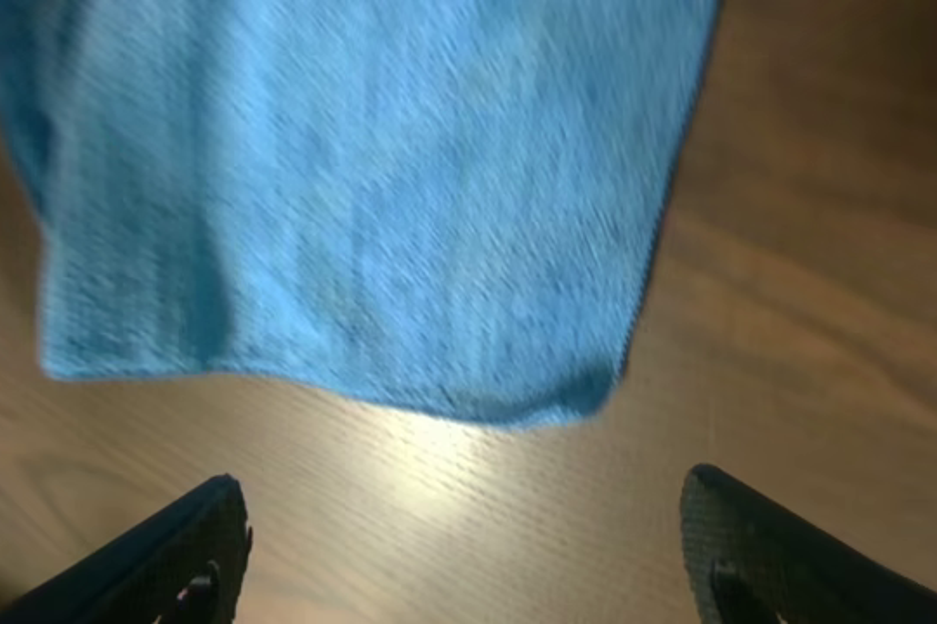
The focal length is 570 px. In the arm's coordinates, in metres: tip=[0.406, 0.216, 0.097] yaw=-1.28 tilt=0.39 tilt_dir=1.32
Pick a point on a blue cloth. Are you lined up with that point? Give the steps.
Blue cloth: pixel (346, 181)
Spot straight below the gripper: (554, 346)
Offset right in the image ≈ -0.078 m
Offset up in the image ≈ 0.055 m
Image right, in the arm's axes = (cos(yaw), sin(yaw)) = (cos(-1.28), sin(-1.28)) = (0.287, -0.958)
Image up, in the arm's axes = (-sin(yaw), cos(yaw)) = (0.958, 0.287)
Move = offset right · image right + offset up · image up = -0.078 · (0.287, -0.958) + 0.055 · (0.958, 0.287) = (0.030, 0.091) m
Target = tip + move = (0.406, 0.216) + (0.030, 0.091) = (0.436, 0.307) m
Distance to move = √(0.030² + 0.091²) = 0.096 m
Lined up (within 0.02 m)? 0.096 ≥ 0.02, so no
